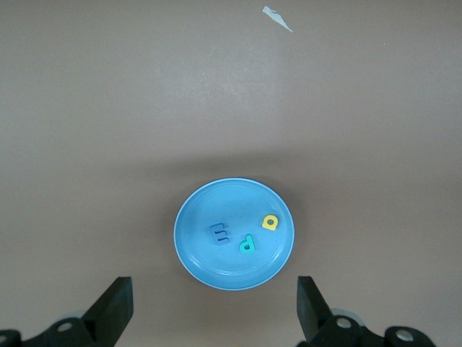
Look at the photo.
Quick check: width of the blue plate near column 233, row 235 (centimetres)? Approximately 19.7 centimetres.
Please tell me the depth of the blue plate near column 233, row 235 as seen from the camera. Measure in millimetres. 482 millimetres from the camera.
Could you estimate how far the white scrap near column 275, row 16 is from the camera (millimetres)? It's about 417 millimetres away.
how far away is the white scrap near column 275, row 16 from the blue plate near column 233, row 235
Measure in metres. It's about 0.353 metres.
